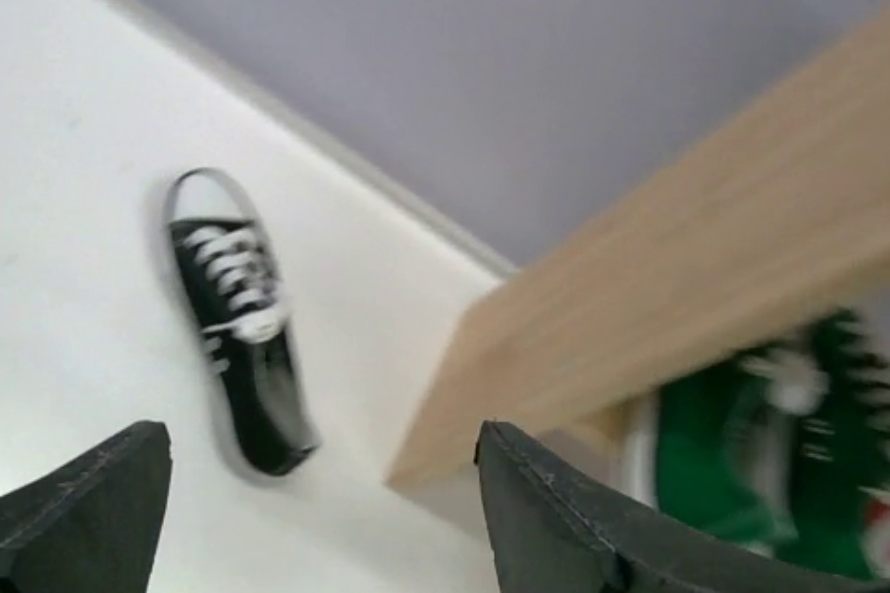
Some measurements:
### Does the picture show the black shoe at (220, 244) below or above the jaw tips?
above

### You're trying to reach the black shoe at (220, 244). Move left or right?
left

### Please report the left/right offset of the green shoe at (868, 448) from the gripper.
right: 0.286 m

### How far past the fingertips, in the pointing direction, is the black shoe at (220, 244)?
0.318 m

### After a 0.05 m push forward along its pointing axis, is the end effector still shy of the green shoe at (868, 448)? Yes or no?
yes

